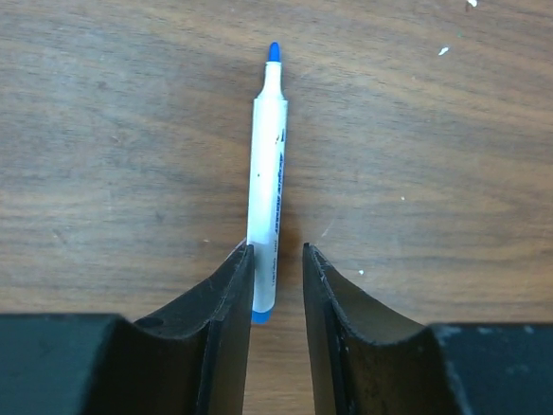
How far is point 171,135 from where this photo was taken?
0.147m

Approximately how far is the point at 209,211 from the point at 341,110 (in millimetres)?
68

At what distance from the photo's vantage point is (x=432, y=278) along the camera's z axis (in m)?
0.172

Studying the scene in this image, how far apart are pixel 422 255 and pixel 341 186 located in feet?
0.167

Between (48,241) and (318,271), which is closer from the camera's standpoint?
(318,271)

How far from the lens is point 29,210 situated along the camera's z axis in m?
0.150

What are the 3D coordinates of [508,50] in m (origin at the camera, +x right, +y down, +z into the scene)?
(0.094, -0.064, 0.149)

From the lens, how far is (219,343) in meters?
0.069

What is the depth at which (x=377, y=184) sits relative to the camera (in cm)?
15.8

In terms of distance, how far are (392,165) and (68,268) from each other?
0.144 metres

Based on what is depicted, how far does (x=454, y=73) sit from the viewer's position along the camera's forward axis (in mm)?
150

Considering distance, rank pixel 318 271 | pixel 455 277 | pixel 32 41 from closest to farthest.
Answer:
pixel 318 271 → pixel 32 41 → pixel 455 277

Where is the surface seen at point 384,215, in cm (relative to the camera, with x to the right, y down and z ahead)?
(4.7, 0.4, 16.2)

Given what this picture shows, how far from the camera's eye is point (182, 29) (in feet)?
0.453

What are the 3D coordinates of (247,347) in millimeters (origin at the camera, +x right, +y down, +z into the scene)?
(-9, 46, 122)

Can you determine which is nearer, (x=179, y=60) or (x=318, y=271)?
(x=318, y=271)

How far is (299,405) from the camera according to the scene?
183 mm

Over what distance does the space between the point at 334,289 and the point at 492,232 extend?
11.2cm

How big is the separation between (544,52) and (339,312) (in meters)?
0.147

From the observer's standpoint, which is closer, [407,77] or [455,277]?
[407,77]

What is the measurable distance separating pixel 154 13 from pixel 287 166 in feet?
0.247

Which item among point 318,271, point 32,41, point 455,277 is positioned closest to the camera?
point 318,271

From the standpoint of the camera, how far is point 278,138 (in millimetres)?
145
